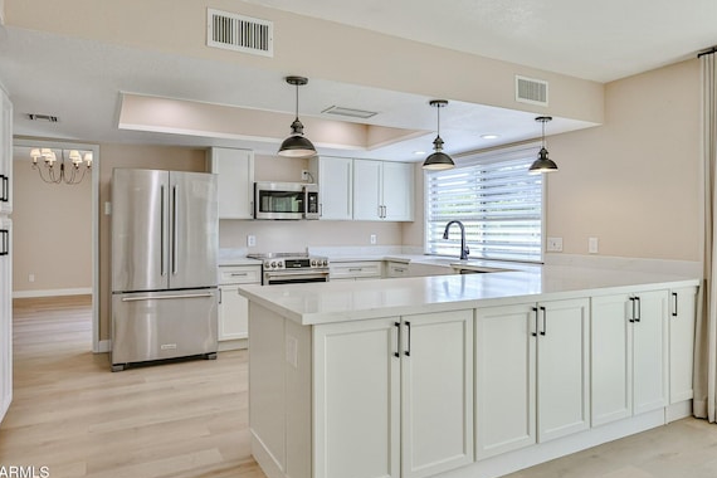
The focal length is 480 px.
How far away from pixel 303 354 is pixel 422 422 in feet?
2.20

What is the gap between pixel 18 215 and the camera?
835 centimetres

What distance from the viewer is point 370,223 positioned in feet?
21.1

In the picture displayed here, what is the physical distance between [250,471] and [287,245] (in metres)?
3.48

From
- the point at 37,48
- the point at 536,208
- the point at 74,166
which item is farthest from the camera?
the point at 74,166

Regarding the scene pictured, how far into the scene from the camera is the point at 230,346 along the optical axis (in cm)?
504

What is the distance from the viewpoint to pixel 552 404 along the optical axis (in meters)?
2.63

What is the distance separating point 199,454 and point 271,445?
1.94 ft

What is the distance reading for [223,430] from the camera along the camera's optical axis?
3045 mm

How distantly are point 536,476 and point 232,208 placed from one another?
3803mm

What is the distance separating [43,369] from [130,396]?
4.31 ft

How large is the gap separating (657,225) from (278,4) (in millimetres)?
3120

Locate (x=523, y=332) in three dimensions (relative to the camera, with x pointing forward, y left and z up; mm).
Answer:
(2536, -878, -496)

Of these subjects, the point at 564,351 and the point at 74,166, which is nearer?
the point at 564,351

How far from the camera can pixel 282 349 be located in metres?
2.24

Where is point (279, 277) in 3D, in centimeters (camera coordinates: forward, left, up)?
(506, 83, -40)

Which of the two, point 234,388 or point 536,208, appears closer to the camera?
point 234,388

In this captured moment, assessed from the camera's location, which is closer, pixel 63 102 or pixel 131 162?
pixel 63 102

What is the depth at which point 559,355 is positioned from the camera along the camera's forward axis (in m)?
2.66

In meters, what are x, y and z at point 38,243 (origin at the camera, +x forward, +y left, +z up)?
(8.52, 5.69, -0.08)

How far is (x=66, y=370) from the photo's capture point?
4359 mm

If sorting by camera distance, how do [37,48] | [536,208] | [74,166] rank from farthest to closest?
[74,166]
[536,208]
[37,48]

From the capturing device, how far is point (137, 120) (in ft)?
14.1
